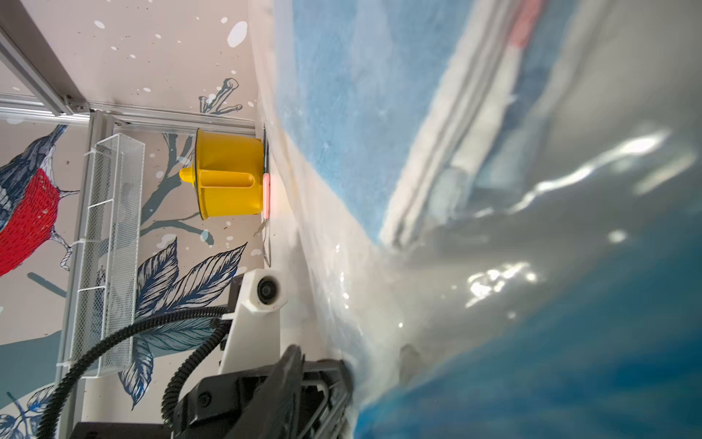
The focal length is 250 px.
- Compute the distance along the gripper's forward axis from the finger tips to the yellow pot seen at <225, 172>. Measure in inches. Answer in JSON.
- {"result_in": 13.7}
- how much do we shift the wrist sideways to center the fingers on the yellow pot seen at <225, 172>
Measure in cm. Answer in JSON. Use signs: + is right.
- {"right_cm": -21.8}
